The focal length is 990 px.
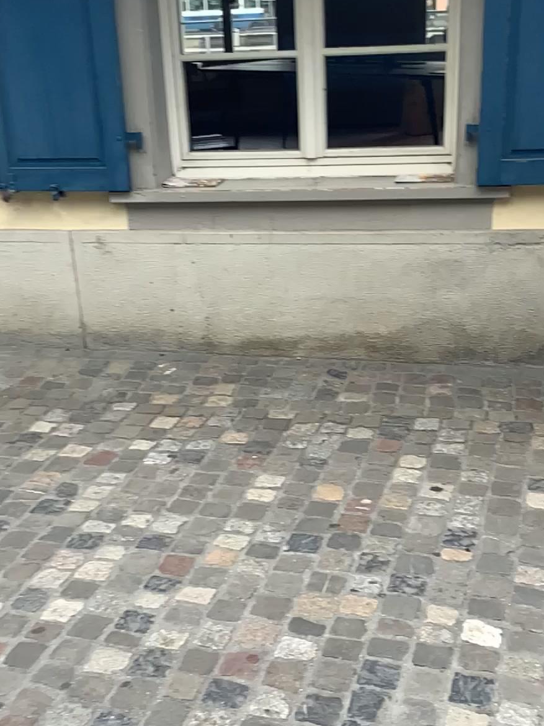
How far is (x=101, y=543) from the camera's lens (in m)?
2.73

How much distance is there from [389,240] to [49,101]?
1.40 metres

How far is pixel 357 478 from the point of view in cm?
303

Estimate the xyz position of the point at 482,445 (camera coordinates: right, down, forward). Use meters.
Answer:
(0.69, 0.27, 3.22)

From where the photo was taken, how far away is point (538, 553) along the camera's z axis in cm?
260

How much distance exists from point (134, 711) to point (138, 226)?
2.33 meters

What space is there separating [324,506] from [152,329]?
156 centimetres

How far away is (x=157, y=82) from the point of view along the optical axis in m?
3.90

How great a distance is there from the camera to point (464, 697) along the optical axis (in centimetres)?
207

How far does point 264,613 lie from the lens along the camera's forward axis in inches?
94.4

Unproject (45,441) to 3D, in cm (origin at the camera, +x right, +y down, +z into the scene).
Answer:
(-77, 27, 338)

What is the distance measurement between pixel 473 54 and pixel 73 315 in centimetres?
188

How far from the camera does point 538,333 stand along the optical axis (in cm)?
384

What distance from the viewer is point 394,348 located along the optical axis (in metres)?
3.98

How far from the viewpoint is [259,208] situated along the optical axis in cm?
393

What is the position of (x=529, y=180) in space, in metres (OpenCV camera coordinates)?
(0.93, -0.66, 3.64)
